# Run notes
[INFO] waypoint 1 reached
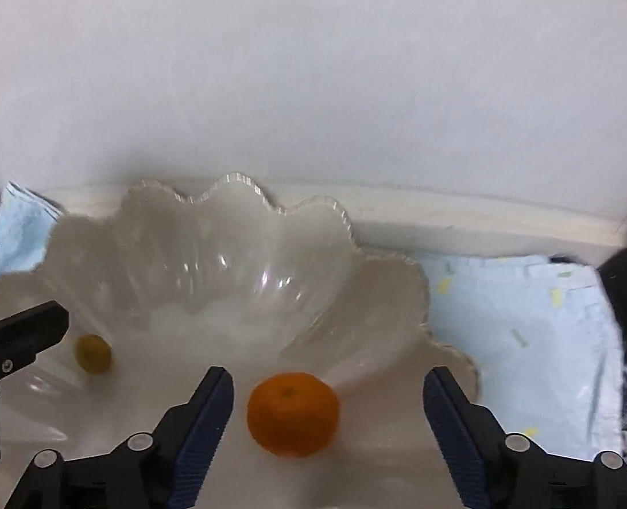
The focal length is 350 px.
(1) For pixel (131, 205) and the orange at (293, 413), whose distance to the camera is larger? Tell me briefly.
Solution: Pixel (131, 205).
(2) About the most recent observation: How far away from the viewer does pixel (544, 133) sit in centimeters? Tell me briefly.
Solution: Roughly 19.5 centimetres from the viewpoint.
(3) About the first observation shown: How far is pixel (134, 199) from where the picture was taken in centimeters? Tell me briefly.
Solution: 21.3 centimetres.
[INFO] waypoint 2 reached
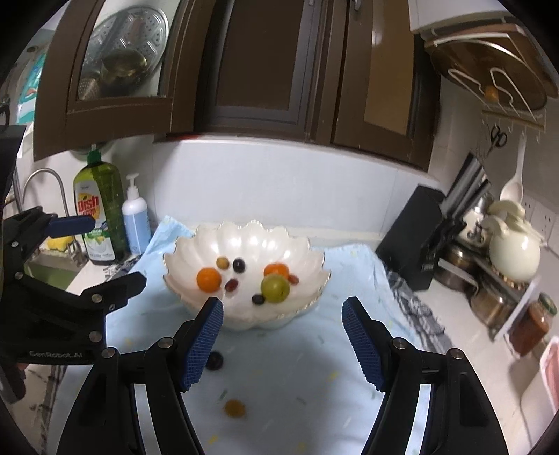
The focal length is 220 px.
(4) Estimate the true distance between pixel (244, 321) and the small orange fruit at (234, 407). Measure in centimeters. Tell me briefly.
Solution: It comes to 10.9 centimetres.
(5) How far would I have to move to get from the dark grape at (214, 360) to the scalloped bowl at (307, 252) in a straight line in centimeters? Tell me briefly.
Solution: Around 27.0 centimetres, point to point.
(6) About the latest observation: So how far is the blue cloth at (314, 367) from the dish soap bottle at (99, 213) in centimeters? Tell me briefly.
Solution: ~47.3 centimetres
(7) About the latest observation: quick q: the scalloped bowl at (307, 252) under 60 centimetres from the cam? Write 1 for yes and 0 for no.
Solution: 1
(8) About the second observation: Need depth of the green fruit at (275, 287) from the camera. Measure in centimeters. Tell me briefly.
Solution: Estimated at 33.9 centimetres.
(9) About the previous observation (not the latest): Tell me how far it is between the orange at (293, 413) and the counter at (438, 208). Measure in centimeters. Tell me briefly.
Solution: approx 17.5 centimetres
